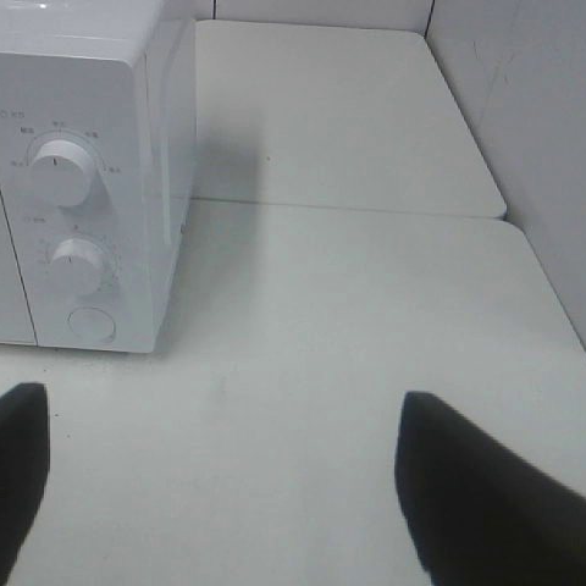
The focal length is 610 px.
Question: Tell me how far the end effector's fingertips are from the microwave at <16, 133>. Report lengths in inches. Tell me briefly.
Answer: Looks like 11.4 in.

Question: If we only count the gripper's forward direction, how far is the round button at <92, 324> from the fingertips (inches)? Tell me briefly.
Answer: Roughly 12.3 in ahead of the tips.

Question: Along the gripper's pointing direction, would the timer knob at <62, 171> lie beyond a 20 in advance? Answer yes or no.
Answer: No

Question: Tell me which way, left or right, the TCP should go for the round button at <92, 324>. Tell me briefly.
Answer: Left.

